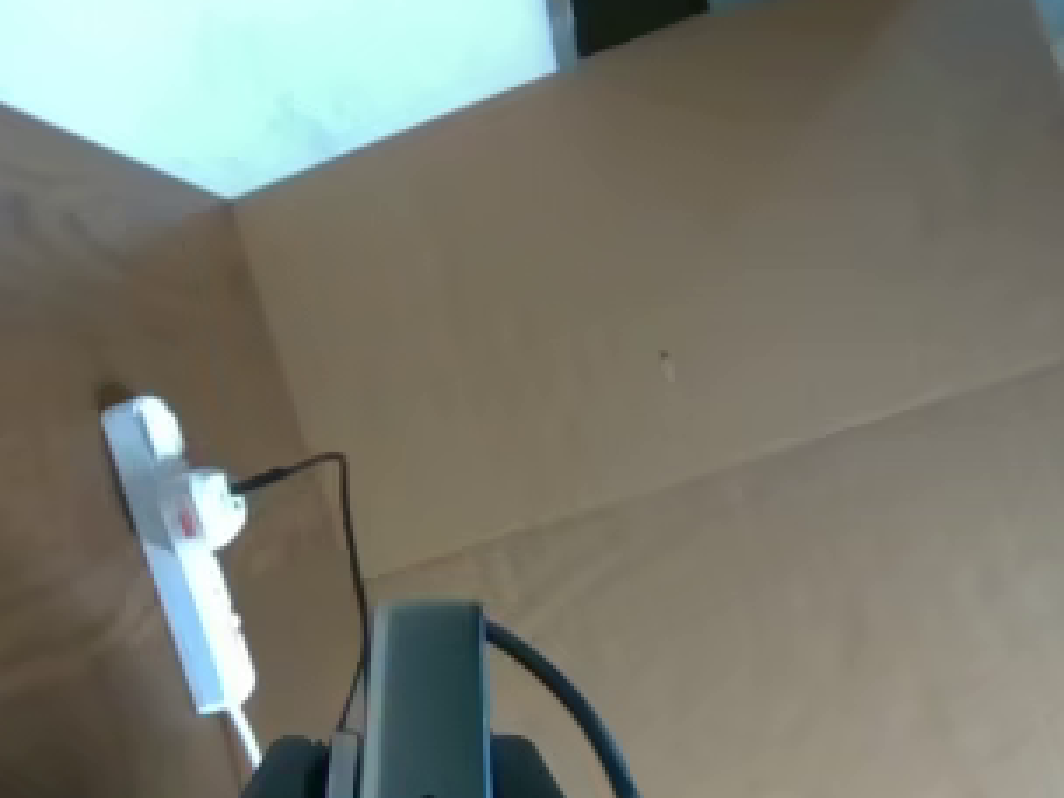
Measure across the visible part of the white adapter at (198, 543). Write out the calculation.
Physical span ≈ 20.4 cm
Opposite edges: (149, 397), (249, 691)
Span in pixels = √((249 − 149)² + (691 − 397)²) = 311 px
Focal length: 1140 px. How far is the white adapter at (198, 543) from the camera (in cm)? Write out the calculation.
Depth = focal length × physical span / span in pixels = 1140 × 20.4 / 311 = 74.8 cm
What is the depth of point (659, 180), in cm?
106.0
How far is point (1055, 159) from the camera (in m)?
0.98
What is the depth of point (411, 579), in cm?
113.3
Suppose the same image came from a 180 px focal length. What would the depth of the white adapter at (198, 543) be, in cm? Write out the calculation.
Depth = focal length × physical span / span in pixels = 180 × 20.4 / 311 = 11.8 cm
